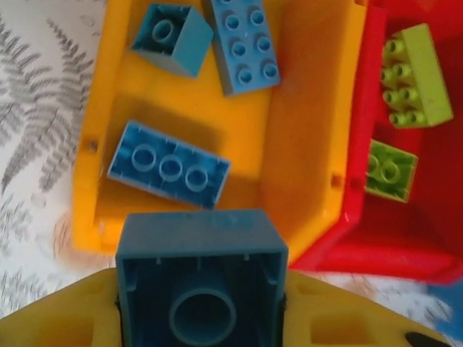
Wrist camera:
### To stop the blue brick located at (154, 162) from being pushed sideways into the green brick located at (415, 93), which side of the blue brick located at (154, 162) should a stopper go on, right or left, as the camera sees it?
right

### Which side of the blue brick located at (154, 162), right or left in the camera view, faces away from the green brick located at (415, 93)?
left

